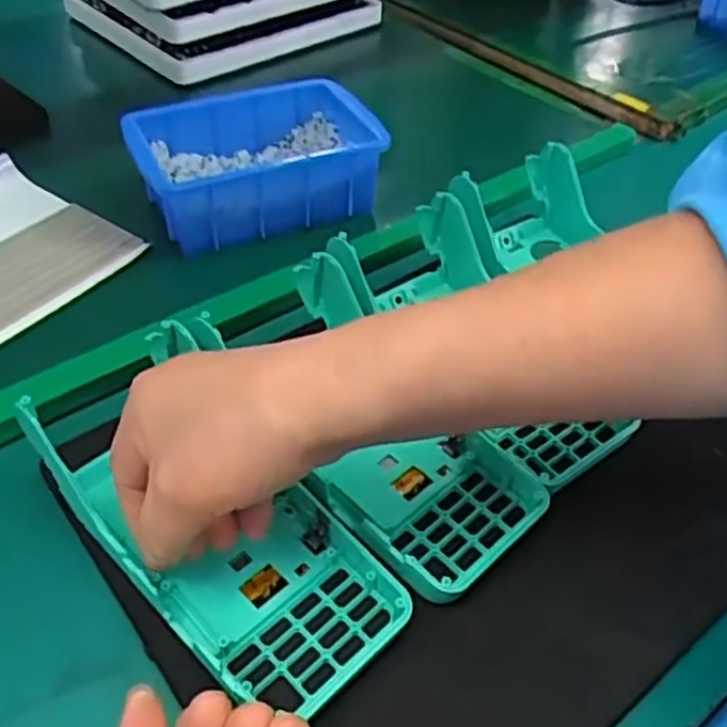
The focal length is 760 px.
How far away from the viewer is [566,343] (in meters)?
0.257

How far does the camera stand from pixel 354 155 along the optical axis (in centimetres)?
46.1

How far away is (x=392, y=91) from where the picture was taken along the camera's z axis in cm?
67.5

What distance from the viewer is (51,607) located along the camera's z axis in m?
0.362

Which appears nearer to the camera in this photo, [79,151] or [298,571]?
[298,571]

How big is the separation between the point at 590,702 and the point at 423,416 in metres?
0.139

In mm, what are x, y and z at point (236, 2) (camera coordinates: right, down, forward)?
(-105, -298, 627)

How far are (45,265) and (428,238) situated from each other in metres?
0.231

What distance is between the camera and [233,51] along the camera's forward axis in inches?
24.98

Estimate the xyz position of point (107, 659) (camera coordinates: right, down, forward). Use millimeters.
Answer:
(-120, 139, 357)

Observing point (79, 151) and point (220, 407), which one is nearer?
point (220, 407)

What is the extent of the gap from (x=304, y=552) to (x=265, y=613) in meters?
0.031

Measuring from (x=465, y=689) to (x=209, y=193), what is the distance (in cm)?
29.2

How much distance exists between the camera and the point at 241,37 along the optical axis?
0.647m

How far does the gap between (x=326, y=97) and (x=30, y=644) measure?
37.8 centimetres

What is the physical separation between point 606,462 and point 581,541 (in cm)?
3.8

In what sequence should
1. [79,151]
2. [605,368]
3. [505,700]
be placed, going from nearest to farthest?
[605,368], [505,700], [79,151]

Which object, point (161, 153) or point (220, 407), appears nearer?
point (220, 407)

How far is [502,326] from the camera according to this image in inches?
10.16

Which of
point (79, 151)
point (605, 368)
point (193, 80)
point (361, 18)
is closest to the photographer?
point (605, 368)

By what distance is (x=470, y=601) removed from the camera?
31.9 cm

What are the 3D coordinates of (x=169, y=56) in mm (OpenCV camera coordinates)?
(-158, -251, 620)

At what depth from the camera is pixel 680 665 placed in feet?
1.032
